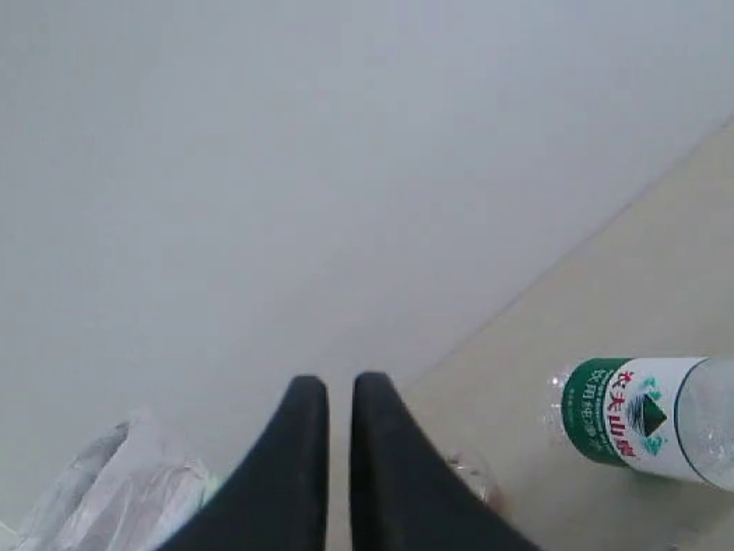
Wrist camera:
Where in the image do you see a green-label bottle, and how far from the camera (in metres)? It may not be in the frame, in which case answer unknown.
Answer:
[663, 423], 0.358 meters
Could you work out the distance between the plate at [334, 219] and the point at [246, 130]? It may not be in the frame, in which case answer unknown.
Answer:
unknown
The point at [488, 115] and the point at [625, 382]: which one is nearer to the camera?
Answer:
The point at [625, 382] is closest.
